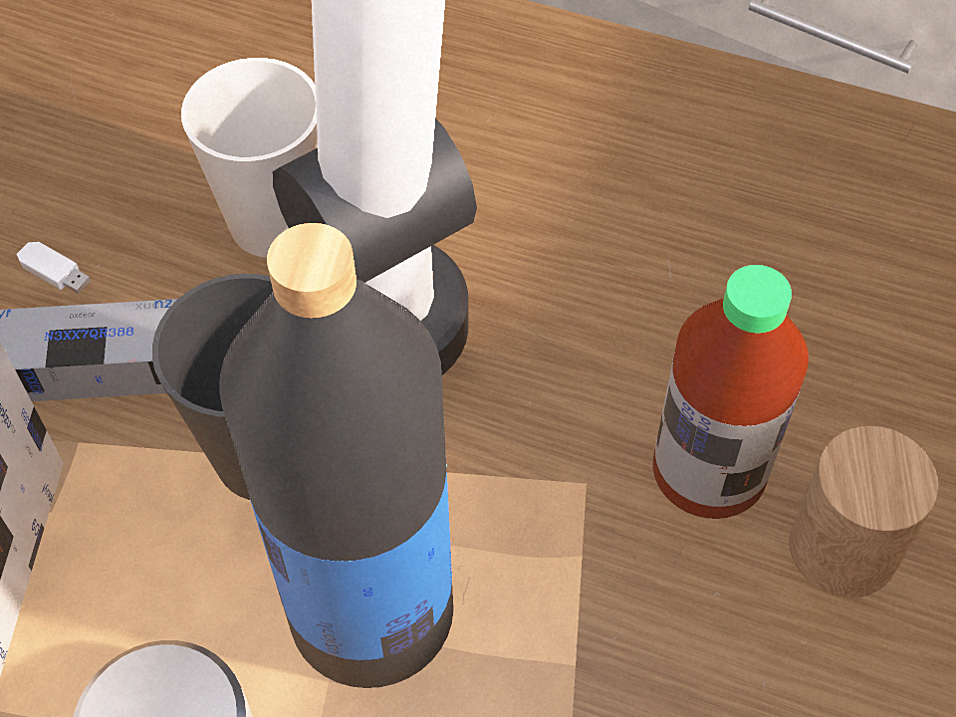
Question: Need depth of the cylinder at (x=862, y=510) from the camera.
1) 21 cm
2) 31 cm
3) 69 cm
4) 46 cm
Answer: 3) 69 cm

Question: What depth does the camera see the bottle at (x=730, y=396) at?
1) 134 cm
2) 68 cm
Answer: 2) 68 cm

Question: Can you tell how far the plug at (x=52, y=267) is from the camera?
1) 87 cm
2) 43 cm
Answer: 1) 87 cm

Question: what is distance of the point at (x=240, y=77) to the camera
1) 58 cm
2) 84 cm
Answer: 2) 84 cm

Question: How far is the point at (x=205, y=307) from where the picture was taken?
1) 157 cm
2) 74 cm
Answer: 2) 74 cm

